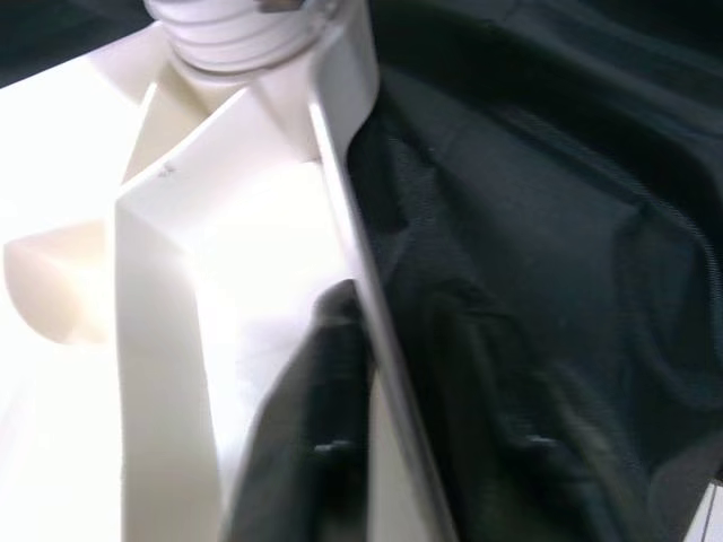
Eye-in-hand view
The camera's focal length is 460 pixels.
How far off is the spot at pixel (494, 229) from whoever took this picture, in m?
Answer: 0.124 meters
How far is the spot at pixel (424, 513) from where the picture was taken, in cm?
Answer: 7.3 centimeters
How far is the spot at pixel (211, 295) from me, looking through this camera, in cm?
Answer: 14.1 centimeters
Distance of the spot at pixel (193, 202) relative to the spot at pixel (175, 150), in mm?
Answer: 20 millimeters
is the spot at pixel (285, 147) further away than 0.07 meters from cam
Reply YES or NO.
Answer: YES
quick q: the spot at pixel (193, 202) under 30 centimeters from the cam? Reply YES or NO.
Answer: YES
